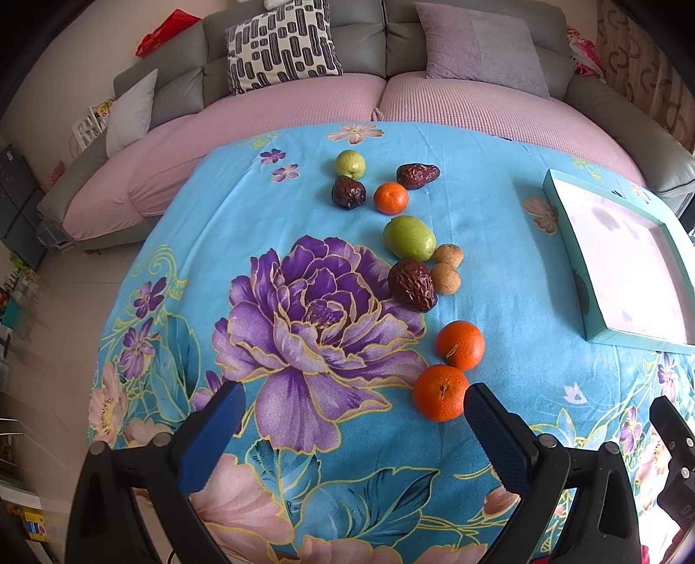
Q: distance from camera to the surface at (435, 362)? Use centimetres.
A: 19.2 centimetres
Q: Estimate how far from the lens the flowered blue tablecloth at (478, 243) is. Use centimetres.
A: 23.7 centimetres
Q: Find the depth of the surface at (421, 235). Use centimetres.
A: 21.7 centimetres
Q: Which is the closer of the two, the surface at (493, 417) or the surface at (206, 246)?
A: The surface at (493, 417)
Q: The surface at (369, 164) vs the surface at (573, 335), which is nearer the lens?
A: The surface at (573, 335)
